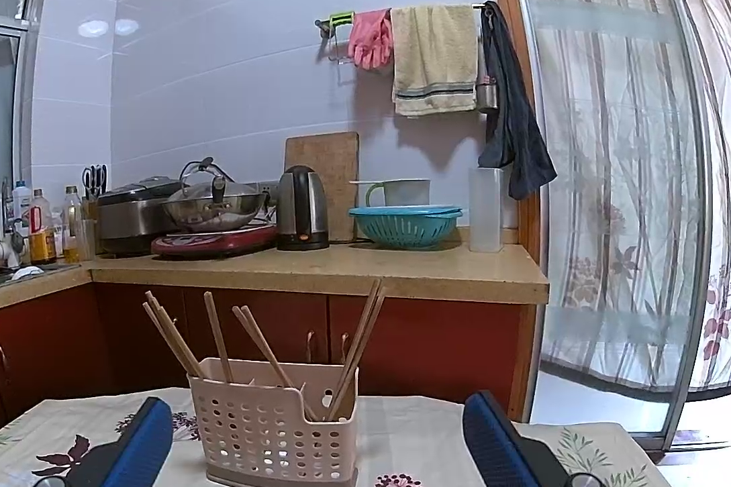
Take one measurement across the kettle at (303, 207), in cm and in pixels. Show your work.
True size ≈ 13.5 cm
Edge pixels: (276, 208), (326, 207)
Size in the image = √((326 − 276)² + (208 − 207)²) = 50 px
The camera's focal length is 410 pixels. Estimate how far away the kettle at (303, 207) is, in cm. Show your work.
Depth = focal length × true size ÷ size in the image = 410 × 13.5 ÷ 50 = 110.7 cm
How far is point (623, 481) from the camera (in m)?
0.36
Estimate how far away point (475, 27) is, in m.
0.95
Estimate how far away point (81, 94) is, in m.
1.47
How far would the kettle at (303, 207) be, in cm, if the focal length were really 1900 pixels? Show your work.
Depth = focal length × true size ÷ size in the image = 1900 × 13.5 ÷ 50 = 513.0 cm
